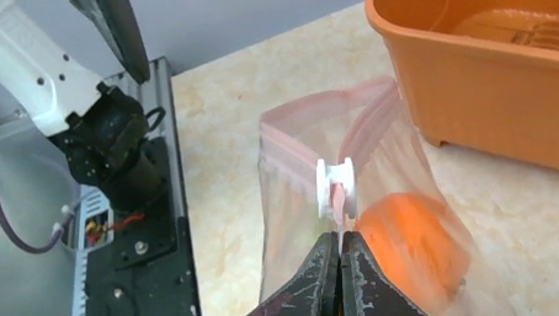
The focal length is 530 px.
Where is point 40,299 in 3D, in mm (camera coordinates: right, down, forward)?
(-254, 153, 608)

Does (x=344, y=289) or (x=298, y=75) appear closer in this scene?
(x=344, y=289)

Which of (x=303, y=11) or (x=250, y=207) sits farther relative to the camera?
(x=303, y=11)

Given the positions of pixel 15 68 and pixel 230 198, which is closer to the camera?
pixel 15 68

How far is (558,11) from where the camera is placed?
0.61 metres

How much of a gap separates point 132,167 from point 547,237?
1.436ft

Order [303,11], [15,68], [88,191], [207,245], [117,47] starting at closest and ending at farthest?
[117,47]
[15,68]
[207,245]
[88,191]
[303,11]

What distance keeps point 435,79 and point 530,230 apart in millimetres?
166

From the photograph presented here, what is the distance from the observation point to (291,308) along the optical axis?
0.300 feet

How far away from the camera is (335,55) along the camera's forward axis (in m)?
0.75

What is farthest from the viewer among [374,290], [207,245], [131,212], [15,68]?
[131,212]

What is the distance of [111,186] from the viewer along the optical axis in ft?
2.01

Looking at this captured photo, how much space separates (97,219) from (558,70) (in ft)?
1.75

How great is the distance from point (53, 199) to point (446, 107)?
51.3cm

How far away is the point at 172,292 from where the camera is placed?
55.7 cm

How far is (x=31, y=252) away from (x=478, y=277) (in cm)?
50.9

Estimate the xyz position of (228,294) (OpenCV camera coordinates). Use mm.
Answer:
(-48, 135, 536)

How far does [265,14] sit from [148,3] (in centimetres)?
17.6

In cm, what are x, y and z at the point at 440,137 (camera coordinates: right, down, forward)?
(17.1, -2.2, 54.8)

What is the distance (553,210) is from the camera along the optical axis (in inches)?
18.46

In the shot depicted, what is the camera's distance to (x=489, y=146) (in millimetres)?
510

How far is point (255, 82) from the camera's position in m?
0.77

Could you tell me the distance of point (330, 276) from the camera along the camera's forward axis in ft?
0.36
